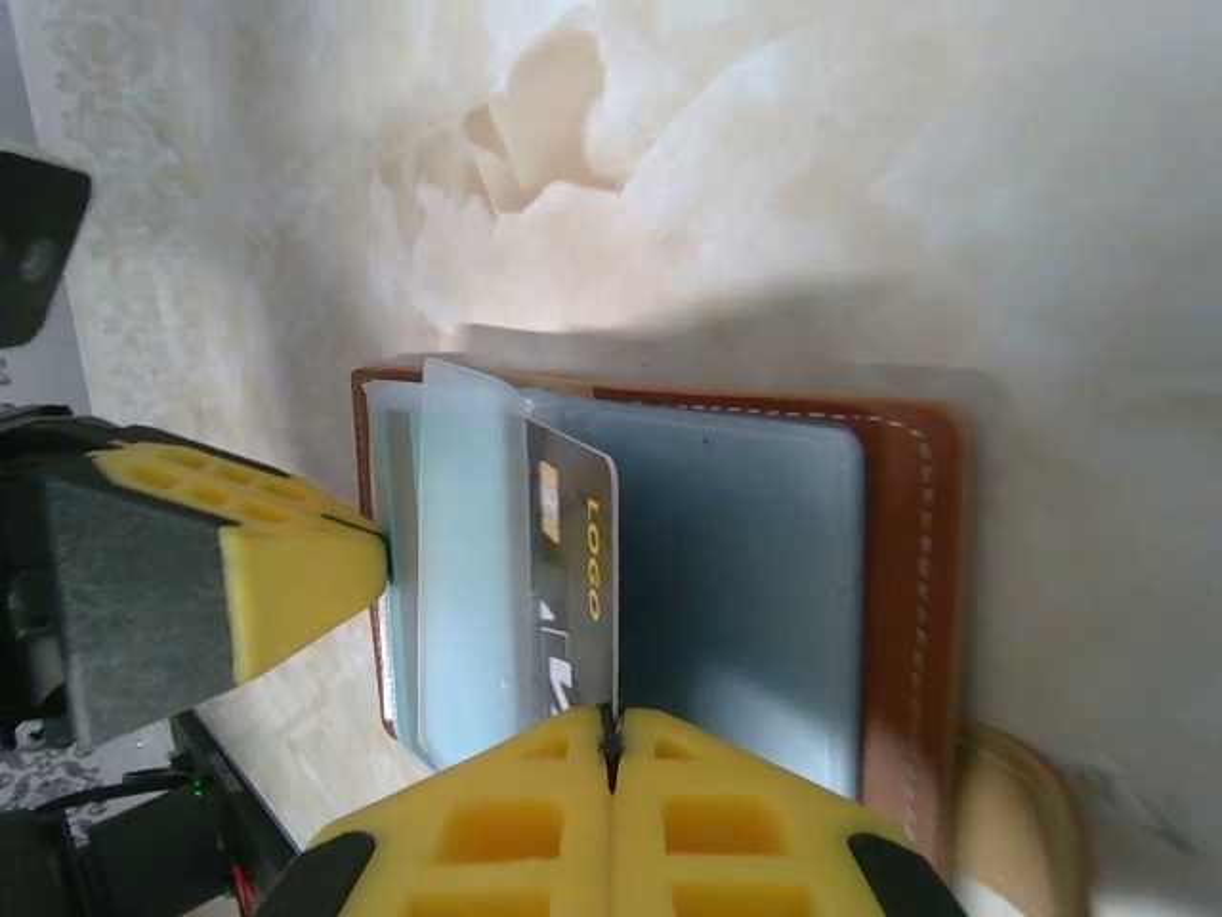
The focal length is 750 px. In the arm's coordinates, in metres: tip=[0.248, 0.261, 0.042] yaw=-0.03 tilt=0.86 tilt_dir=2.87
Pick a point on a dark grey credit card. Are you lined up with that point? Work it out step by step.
Dark grey credit card: at (573, 564)
Spot straight below the gripper: (745, 677)
Offset right in the image ≈ -0.029 m
Offset up in the image ≈ 0.011 m
Image right, in the arm's axes = (cos(yaw), sin(yaw)) = (cos(-0.03), sin(-0.03)) = (1.000, -0.030)
Image up, in the arm's axes = (-sin(yaw), cos(yaw)) = (0.030, 1.000)
Move = offset right × image right + offset up × image up = -0.029 × (1.000, -0.030) + 0.011 × (0.030, 1.000) = (-0.029, 0.012) m
New position = tip + move = (0.248, 0.261) + (-0.029, 0.012) = (0.219, 0.273) m
Length of the move = √((-0.029)² + 0.012²) = 0.031 m
Lined up (within 0.02 m)? 0.031 ≥ 0.02, so no
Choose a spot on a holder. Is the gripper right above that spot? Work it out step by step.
Holder: at (898, 574)
Spot straight below the gripper: (745, 677)
Offset right in the image ≈ 0.020 m
Offset up in the image ≈ 0.022 m
Image right, in the arm's axes = (cos(yaw), sin(yaw)) = (cos(-0.03), sin(-0.03)) = (1.000, -0.030)
Image up, in the arm's axes = (-sin(yaw), cos(yaw)) = (0.030, 1.000)
Move = offset right × image right + offset up × image up = 0.020 × (1.000, -0.030) + 0.022 × (0.030, 1.000) = (0.021, 0.021) m
New position = tip + move = (0.248, 0.261) + (0.021, 0.021) = (0.269, 0.282) m
Length of the move = √(0.021² + 0.021²) = 0.030 m
Lined up (within 0.02 m)? 0.030 ≥ 0.02, so no
